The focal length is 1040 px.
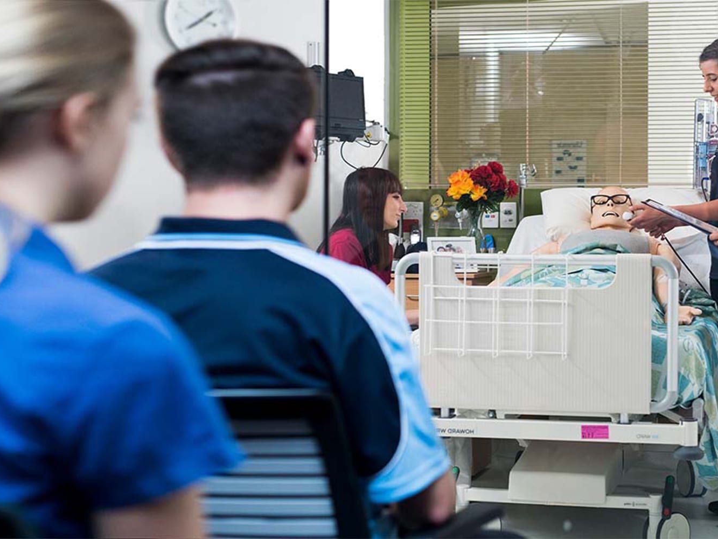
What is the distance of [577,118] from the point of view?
9.45 ft

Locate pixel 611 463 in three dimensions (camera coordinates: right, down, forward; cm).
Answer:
(75, 58, 305)

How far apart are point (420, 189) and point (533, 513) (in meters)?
1.21

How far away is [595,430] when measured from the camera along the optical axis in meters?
2.80

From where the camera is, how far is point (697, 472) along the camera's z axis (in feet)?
9.60

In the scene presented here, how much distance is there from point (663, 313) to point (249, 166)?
203 centimetres

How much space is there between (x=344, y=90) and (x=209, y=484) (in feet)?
6.65

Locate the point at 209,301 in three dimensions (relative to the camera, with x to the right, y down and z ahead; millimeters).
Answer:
(-161, 34, 1122)

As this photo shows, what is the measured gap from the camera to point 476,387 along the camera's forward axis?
2869 millimetres

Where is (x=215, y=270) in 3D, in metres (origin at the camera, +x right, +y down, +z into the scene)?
(-0.16, 0.00, 1.15)

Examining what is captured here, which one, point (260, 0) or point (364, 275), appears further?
point (260, 0)

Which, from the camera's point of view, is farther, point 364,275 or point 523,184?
point 523,184

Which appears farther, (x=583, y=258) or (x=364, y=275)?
(x=583, y=258)

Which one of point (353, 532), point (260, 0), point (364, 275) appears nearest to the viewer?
point (353, 532)

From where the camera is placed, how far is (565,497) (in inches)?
116

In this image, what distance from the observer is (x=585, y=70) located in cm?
288

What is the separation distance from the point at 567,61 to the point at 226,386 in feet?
6.75

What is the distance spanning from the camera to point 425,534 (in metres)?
1.28

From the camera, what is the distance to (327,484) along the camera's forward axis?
39.5 inches

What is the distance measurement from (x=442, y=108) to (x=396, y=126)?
14cm

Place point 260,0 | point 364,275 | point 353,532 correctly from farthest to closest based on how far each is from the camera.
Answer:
point 260,0, point 364,275, point 353,532

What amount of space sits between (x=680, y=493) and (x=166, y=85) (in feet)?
7.79

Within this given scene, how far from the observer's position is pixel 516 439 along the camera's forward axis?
9.91ft
